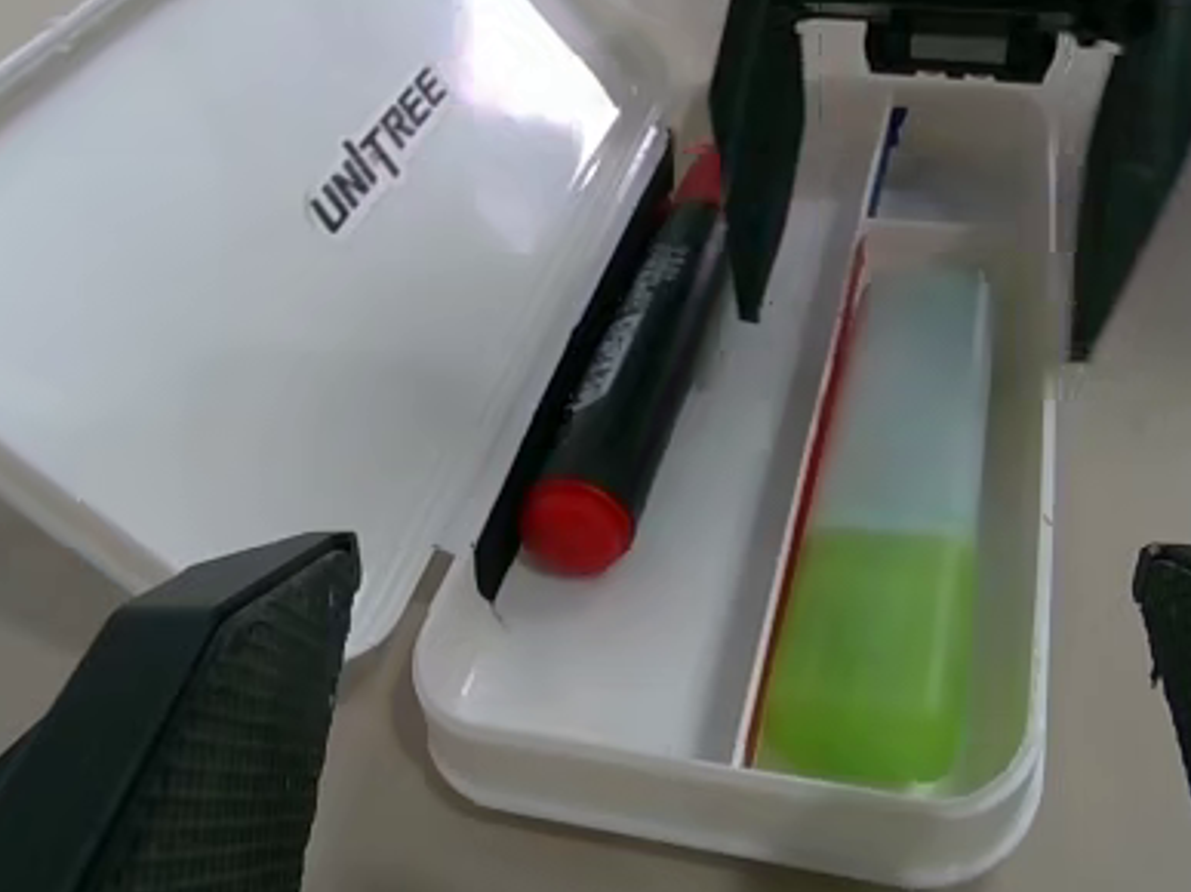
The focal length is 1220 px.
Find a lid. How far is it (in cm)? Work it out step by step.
Position in the image: (229, 275)
Edge pixels: (81, 10), (494, 495)
Apparent span = √((494 − 81)² + (495 − 10)²) = 637 px
Real span ≈ 9.4 cm
Distance = focal length × real span / apparent span = 1220 × 9.4 / 637 = 18.0 cm
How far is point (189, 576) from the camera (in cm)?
8.8
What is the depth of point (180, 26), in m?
0.19
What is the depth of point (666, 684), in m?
0.19
